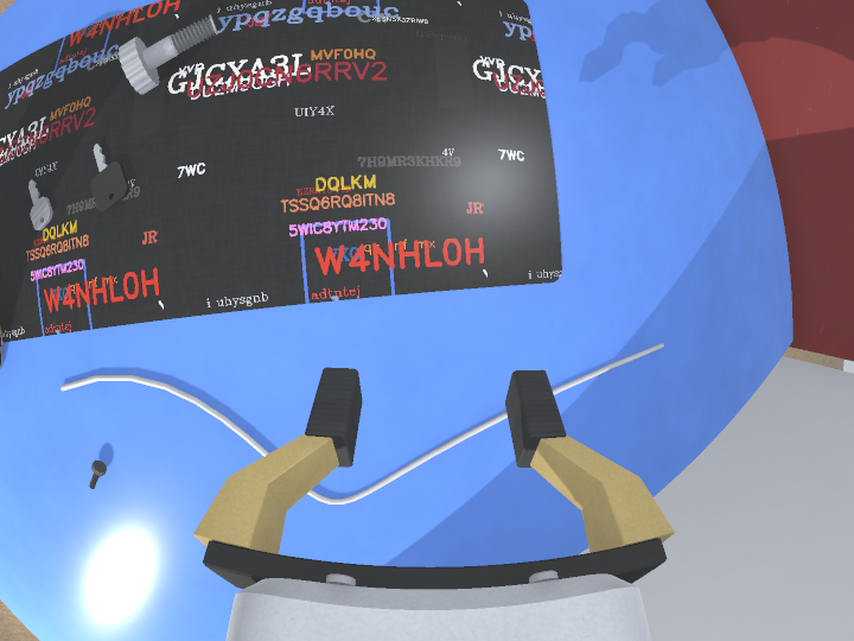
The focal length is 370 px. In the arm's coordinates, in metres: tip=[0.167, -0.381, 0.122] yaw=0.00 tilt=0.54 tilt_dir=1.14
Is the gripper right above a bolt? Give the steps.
Bolt: pixel (159, 54)
Going straight down, the gripper lands at: (381, 327)
Error right in the picture ≈ -0.145 m
Error up in the picture ≈ 0.170 m
Picture right, in the arm's axes = (cos(yaw), sin(yaw)) = (cos(0.00), sin(0.00)) = (1.000, 0.000)
Picture up, in the arm's axes = (-sin(yaw), cos(yaw)) = (0.000, 1.000)
Move = error right × picture right + error up × picture up = -0.145 × (1.000, 0.000) + 0.170 × (0.000, 1.000) = (-0.145, 0.170) m
Target = tip + move = (0.167, -0.381) + (-0.145, 0.170) = (0.022, -0.211) m
Length of the move = √((-0.145)² + 0.170²) = 0.223 m
Lined up (within 0.02 m)? 0.223 ≥ 0.02, so no
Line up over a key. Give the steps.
Key: pixel (108, 182)
Going straight down, the gripper lands at: (381, 327)
Error right in the picture ≈ -0.180 m
Error up in the picture ≈ 0.095 m
Picture right, in the arm's axes = (cos(yaw), sin(yaw)) = (cos(0.00), sin(0.00)) = (1.000, 0.000)
Picture up, in the arm's axes = (-sin(yaw), cos(yaw)) = (0.000, 1.000)
Move = error right × picture right + error up × picture up = -0.180 × (1.000, 0.000) + 0.095 × (0.000, 1.000) = (-0.180, 0.095) m
Target = tip + move = (0.167, -0.381) + (-0.180, 0.095) = (-0.013, -0.286) m
Length of the move = √((-0.180)² + 0.095²) = 0.204 m
Lined up already (within 0.02 m)? 0.204 ≥ 0.02, so no
